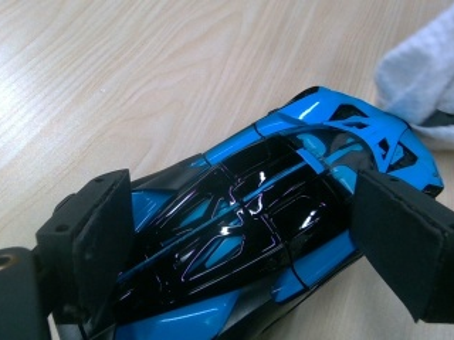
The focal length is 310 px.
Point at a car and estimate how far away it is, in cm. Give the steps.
Pixel: (243, 244)
Opposite edges: (219, 144), (301, 300)
Apparent span = sqrt((301 - 219)**2 + (300 - 144)**2) = 176 px
Physical span ~ 5.8 cm
Distance = focal length * physical span / apparent span = 310 * 5.8 / 176 = 10.2 cm
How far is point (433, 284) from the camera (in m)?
0.062
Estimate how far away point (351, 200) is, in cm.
9.4
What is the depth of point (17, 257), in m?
0.063
